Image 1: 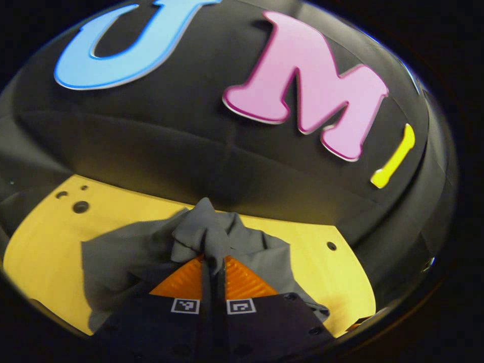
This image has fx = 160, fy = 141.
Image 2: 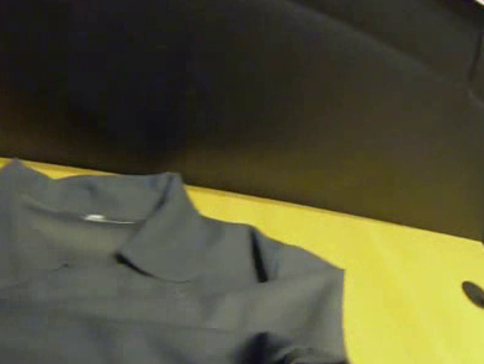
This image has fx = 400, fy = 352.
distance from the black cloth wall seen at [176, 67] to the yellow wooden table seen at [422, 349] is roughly 371 millimeters
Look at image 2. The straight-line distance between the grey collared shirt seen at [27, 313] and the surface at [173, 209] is 169 millimeters.
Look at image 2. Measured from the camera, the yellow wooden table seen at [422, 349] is 329 millimeters away.
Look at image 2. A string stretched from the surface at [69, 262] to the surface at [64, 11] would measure 220 millimeters.
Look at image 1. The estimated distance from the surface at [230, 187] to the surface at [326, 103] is 305 millimeters.
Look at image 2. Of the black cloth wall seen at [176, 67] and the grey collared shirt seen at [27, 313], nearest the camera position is the grey collared shirt.
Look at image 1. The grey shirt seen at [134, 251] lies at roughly 231 millimeters from the camera.
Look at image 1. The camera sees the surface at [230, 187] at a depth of 390 millimeters.
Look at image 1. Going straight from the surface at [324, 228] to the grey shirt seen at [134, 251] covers 705 millimeters.
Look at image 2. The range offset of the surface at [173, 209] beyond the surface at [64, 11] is 110 millimeters.
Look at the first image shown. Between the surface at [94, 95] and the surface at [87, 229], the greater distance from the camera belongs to the surface at [87, 229].
